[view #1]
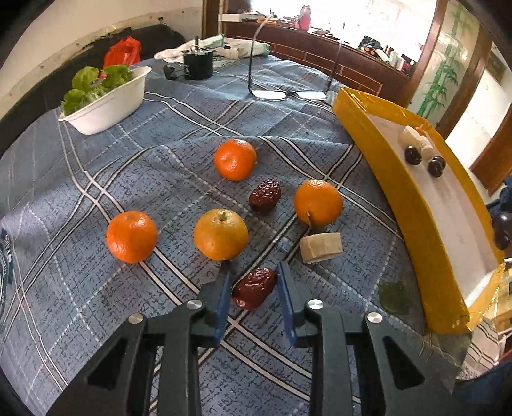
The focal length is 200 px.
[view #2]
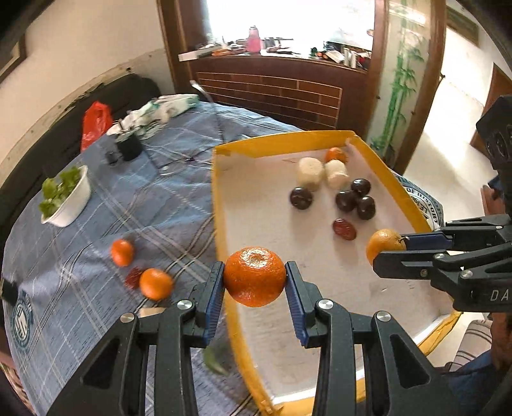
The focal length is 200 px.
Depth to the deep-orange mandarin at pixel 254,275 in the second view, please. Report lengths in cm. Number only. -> 9.9
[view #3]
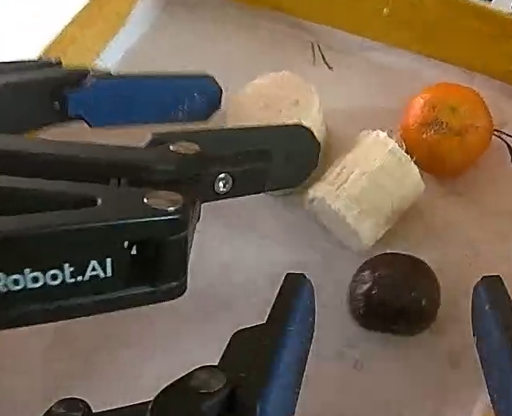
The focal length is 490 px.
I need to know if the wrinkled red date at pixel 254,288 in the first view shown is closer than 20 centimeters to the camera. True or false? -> true
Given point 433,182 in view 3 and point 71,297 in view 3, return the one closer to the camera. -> point 71,297 in view 3
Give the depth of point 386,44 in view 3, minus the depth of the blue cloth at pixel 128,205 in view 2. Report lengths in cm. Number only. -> -8.1
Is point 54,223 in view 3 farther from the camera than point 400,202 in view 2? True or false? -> false
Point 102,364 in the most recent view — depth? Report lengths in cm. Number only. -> 18.5
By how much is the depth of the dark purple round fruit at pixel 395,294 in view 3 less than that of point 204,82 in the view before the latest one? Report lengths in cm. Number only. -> 95.1
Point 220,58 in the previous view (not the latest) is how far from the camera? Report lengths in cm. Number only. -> 84.3
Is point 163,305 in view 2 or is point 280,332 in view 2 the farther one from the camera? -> point 163,305 in view 2
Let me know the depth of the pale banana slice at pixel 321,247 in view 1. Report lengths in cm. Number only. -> 11.8
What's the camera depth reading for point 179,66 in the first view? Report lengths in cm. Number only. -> 27.6
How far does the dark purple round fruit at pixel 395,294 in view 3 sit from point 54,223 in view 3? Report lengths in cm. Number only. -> 10.4
